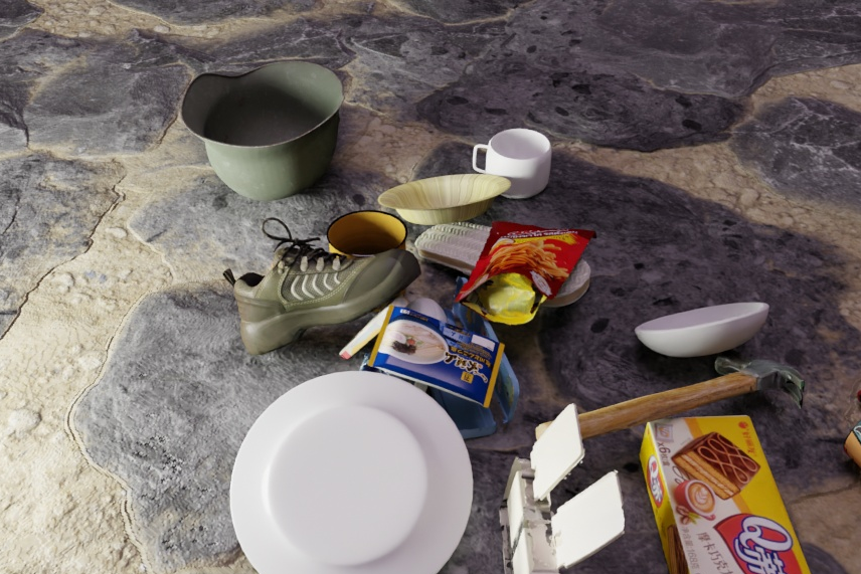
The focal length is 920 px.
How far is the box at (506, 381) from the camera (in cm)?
106.9
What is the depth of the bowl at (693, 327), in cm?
107.1
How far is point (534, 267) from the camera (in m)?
1.079
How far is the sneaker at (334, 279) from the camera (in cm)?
107.7
